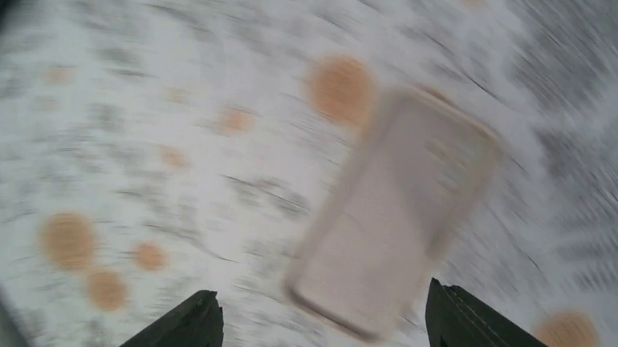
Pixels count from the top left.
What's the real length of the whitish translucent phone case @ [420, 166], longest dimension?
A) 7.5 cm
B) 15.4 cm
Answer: B
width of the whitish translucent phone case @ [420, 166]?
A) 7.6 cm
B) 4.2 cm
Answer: A
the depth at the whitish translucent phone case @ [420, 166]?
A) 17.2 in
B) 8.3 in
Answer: B
